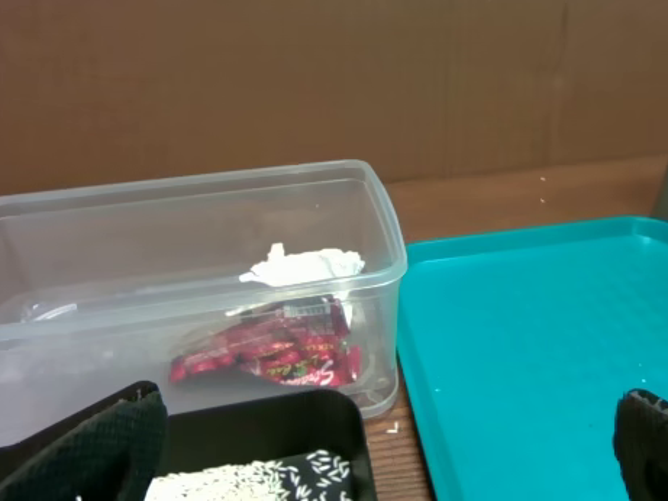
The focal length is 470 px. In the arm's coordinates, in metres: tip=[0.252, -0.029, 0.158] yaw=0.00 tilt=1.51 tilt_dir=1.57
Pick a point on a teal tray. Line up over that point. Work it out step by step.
Teal tray: pixel (562, 314)
Spot straight below the gripper: below the picture
Gap right in the picture ≈ 0.131 m
Gap up in the picture ≈ 0.234 m
Picture right, in the arm's axes = (cos(yaw), sin(yaw)) = (cos(0.00), sin(0.00)) = (1.000, 0.000)
Picture up, in the arm's axes = (-sin(yaw), cos(yaw)) = (0.000, 1.000)
Move = gap right × picture right + gap up × picture up = 0.131 × (1.000, 0.000) + 0.234 × (0.000, 1.000) = (0.131, 0.234) m
Target = tip + move = (0.252, -0.029) + (0.131, 0.234) = (0.383, 0.205) m
Length of the move = √(0.131² + 0.234²) = 0.268 m
Already lined up (within 0.02 m)? 0.268 ≥ 0.02, so no
